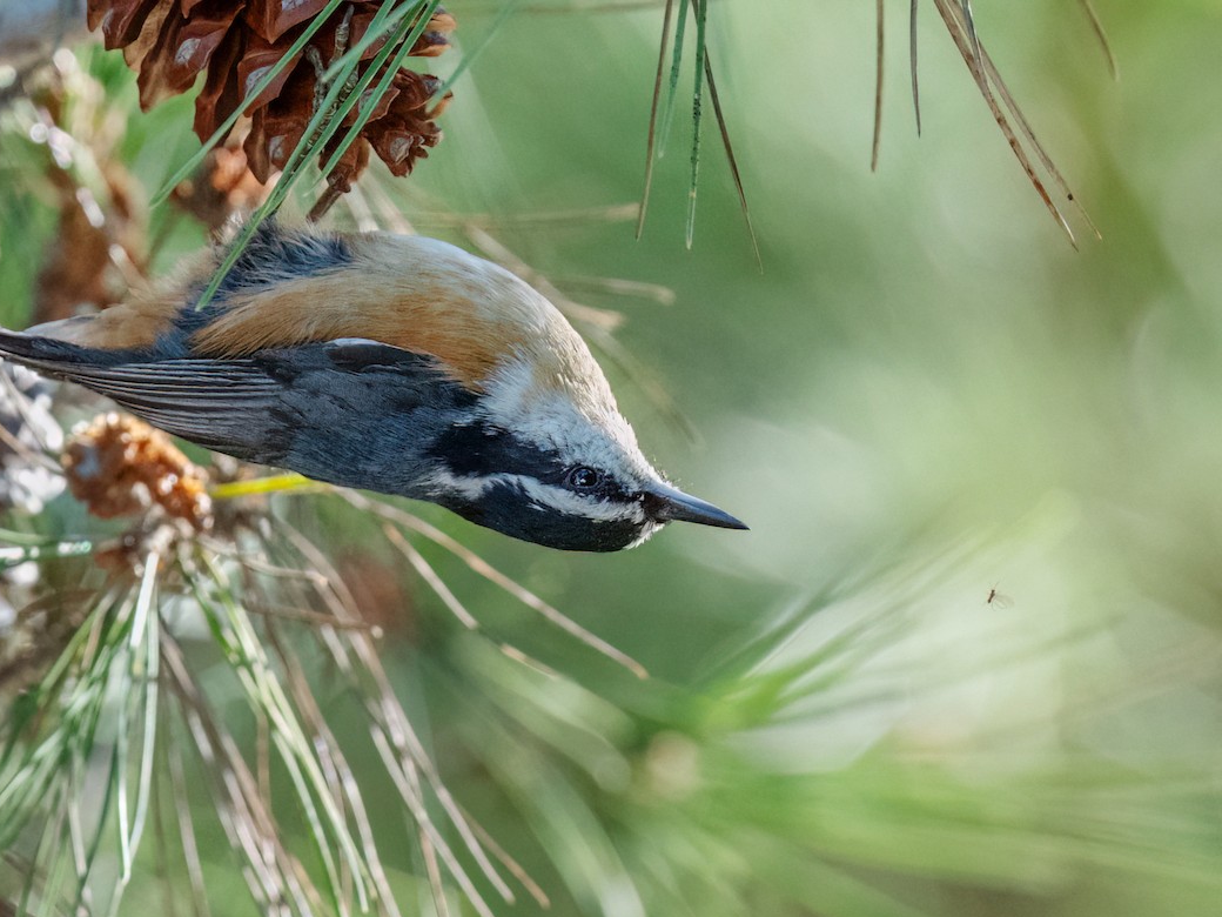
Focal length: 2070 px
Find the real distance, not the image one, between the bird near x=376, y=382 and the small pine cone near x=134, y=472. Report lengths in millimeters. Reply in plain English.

Somewhere around 35 mm.

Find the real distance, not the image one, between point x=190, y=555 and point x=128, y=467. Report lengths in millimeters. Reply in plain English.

Somewhere around 14 mm.

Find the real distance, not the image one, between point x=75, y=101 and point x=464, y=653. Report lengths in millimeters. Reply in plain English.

Somewhere around 110 mm.

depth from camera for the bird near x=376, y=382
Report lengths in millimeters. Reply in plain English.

Looks like 278 mm.

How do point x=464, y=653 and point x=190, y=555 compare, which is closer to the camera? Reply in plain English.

point x=190, y=555

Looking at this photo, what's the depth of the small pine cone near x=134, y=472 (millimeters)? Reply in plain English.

265 mm from the camera.

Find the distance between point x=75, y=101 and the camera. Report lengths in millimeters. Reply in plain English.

Looks like 317 mm.

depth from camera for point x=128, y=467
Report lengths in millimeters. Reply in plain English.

Its depth is about 265 mm.

